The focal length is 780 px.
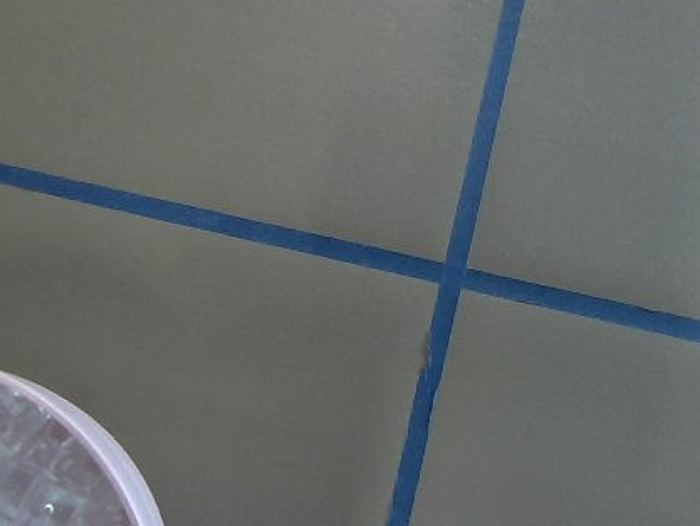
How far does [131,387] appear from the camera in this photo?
374 mm

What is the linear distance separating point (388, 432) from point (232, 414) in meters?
0.073

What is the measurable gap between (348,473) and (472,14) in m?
0.228

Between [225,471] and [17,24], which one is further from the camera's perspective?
[17,24]

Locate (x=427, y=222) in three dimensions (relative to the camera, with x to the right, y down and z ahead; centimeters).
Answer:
(3.7, -1.9, 37.0)

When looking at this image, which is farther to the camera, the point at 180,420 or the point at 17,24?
the point at 17,24

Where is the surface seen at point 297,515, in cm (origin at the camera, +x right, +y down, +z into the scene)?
(-2.4, 11.4, 36.3)

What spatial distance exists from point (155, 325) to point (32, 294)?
2.46 inches

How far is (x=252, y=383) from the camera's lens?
14.57 inches

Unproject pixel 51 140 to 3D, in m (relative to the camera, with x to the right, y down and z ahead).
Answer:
(-0.149, -0.061, 0.389)

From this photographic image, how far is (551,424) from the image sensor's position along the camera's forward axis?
0.357 m

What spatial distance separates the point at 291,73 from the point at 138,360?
0.157 meters

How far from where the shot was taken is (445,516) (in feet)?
1.174

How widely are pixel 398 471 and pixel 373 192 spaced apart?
13.0 cm

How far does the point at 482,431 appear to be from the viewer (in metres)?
0.359

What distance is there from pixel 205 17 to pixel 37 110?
0.096m

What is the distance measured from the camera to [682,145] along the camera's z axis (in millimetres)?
363

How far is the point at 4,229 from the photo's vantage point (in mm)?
387

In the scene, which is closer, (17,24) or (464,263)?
(464,263)

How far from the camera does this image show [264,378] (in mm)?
370

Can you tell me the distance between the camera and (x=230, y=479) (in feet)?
1.204
